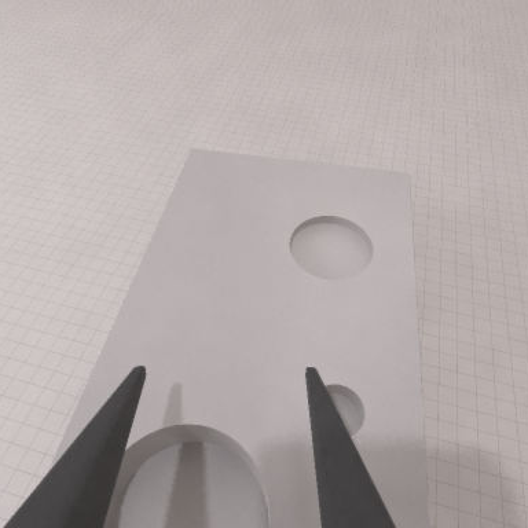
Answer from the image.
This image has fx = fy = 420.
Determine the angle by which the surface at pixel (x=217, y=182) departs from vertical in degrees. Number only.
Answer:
90
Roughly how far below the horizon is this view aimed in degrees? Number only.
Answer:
53
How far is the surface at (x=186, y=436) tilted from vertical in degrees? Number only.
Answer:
1
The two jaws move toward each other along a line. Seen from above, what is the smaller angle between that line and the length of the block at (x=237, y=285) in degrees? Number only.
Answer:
80
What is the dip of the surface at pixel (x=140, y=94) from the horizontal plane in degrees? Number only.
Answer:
0
